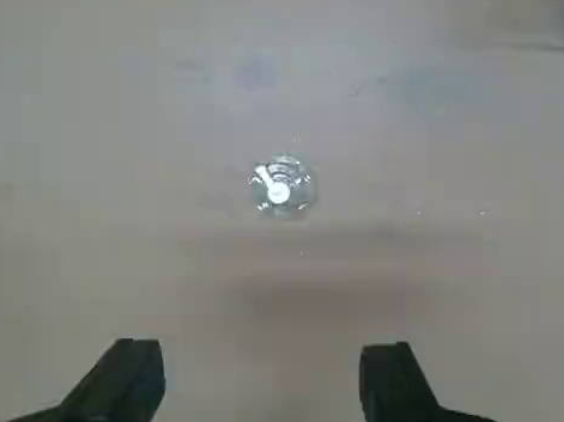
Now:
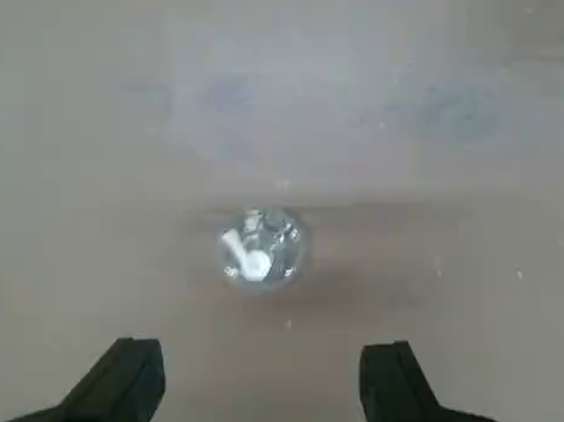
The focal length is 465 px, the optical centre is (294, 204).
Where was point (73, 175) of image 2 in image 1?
[136, 134]
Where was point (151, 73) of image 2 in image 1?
[198, 55]
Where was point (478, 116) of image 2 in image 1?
[448, 88]
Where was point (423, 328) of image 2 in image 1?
[407, 255]
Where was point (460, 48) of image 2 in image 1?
[434, 36]
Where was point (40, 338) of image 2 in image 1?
[106, 264]
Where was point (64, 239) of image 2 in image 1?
[127, 184]
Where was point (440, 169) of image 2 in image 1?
[419, 129]
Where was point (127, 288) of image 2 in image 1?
[176, 223]
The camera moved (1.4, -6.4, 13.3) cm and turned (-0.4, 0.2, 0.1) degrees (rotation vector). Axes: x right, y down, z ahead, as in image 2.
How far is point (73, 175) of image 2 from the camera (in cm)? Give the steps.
Same point in image 1: (136, 134)
Lens distortion: small
With the camera's turn undone = (136, 134) rotated by (0.4, -0.2, -0.1) degrees = (134, 131)
Disparity in x = 134 - 73 = 61 px
Pixels from centre = 134 - 294 = -160 px
Depth = (focal length * move right - pixels from centre * move ahead) / disparity = (465 * 1.4 - (-160) * 13.3) / 61 = (651 - (-2128)) / 61 = 2779 / 61 = 45.6 cm
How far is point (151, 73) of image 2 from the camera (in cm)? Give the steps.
Same point in image 1: (198, 55)
Lens distortion: small
With the camera's turn undone = (198, 55) rotated by (0.4, -0.2, -0.1) degrees = (196, 51)
Disparity in x = 196 - 151 = 45 px
Pixels from centre = 196 - 294 = -98 px
Depth = (focal length * move right - pixels from centre * move ahead) / disparity = (465 * 1.4 - (-98) * 13.3) / 45 = (651 - (-1303.4)) / 45 = 1954.4 / 45 = 43.4 cm
